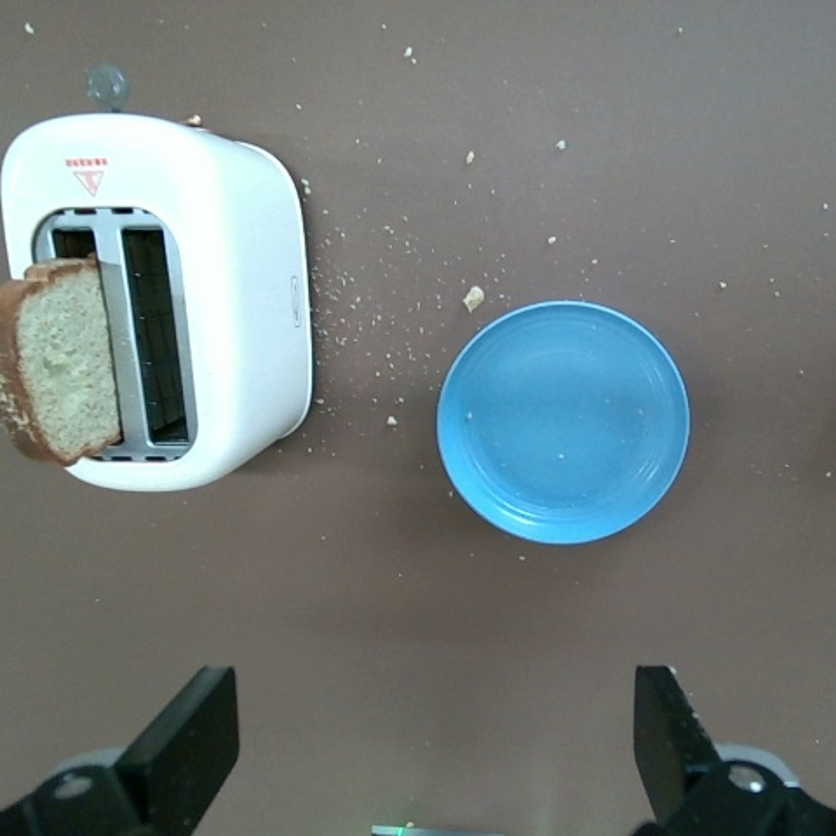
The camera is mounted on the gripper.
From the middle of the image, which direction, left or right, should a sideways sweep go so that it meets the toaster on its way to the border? Left
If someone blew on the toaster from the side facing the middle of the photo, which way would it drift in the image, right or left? Left
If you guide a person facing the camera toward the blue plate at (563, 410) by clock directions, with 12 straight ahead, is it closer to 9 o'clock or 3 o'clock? 9 o'clock
